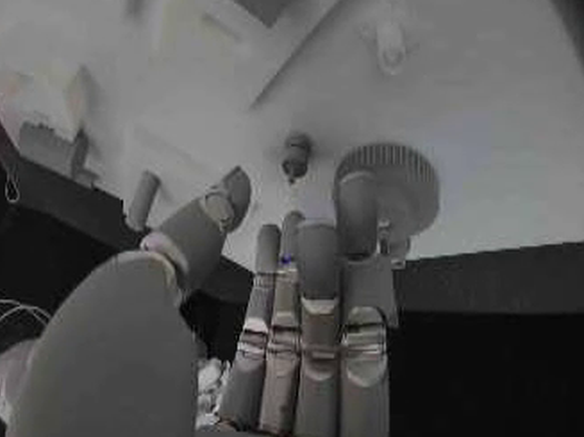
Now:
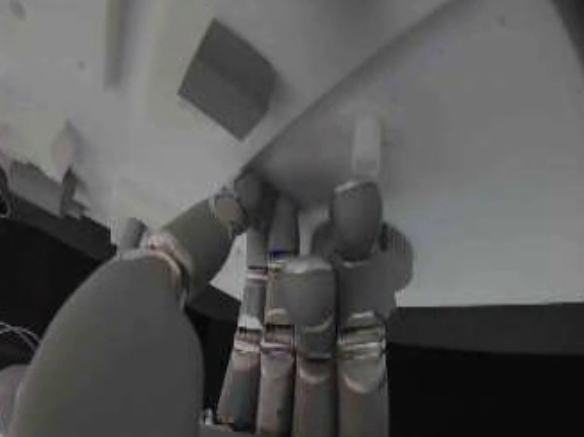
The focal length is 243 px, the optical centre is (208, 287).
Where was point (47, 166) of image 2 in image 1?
[60, 118]
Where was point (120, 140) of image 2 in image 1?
[137, 78]
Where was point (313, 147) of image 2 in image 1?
[335, 58]
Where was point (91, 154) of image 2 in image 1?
[106, 102]
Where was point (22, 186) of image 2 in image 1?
[32, 151]
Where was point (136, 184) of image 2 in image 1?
[152, 130]
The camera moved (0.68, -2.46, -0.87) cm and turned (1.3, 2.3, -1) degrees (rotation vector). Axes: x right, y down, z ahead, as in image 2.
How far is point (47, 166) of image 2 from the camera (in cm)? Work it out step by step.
In image 1: (60, 118)
Lens distortion: too large to triangulate
Depth by eye ≈ 15.1 cm
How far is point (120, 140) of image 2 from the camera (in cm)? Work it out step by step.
In image 1: (137, 78)
Lens distortion: too large to triangulate
Depth by eye ≈ 11.9 cm
